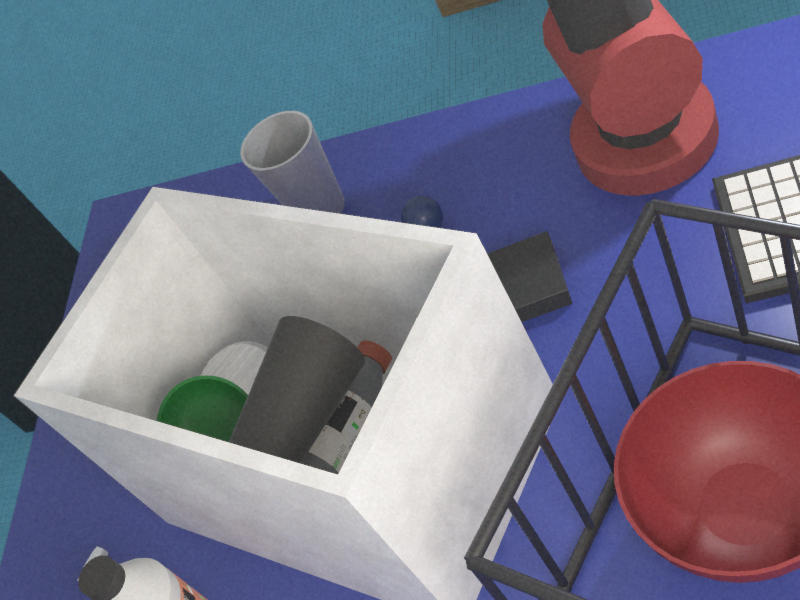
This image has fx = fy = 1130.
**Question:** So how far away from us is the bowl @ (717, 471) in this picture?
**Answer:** approximately 82.6 centimetres

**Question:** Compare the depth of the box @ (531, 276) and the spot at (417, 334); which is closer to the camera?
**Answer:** the spot at (417, 334)

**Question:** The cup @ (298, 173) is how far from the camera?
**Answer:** approximately 106.7 centimetres

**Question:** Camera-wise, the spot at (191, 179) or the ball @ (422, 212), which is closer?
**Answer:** the ball @ (422, 212)

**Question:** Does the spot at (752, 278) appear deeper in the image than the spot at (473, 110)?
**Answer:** no

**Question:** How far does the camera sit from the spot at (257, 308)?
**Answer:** approximately 99.9 centimetres

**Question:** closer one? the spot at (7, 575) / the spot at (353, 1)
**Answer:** the spot at (7, 575)

